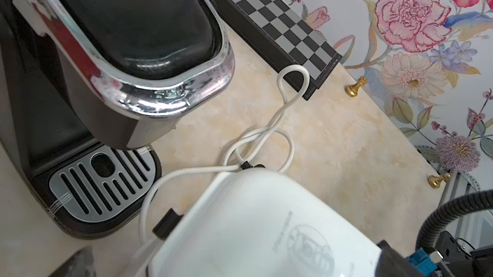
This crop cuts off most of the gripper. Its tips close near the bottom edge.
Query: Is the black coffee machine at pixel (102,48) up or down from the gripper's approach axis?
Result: Up.
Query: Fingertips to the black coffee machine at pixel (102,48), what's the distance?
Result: 10.7 centimetres.
